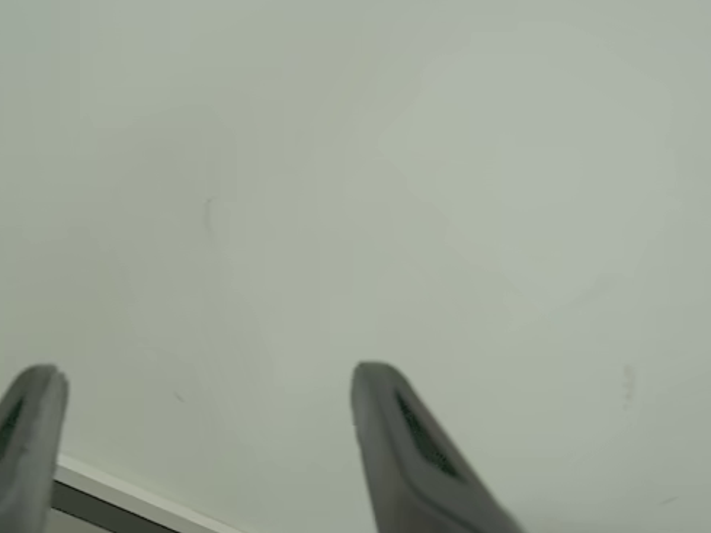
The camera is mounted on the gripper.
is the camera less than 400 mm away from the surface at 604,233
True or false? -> false
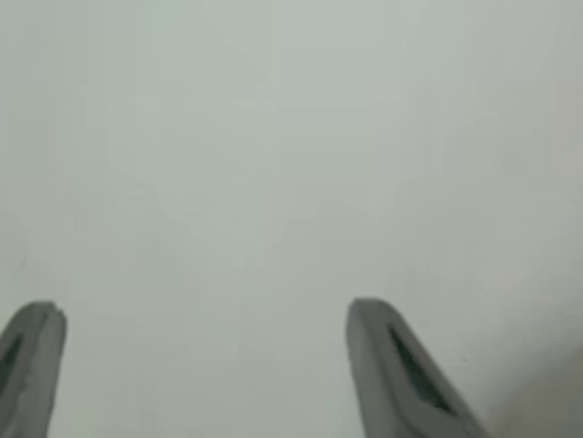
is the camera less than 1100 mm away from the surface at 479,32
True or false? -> true
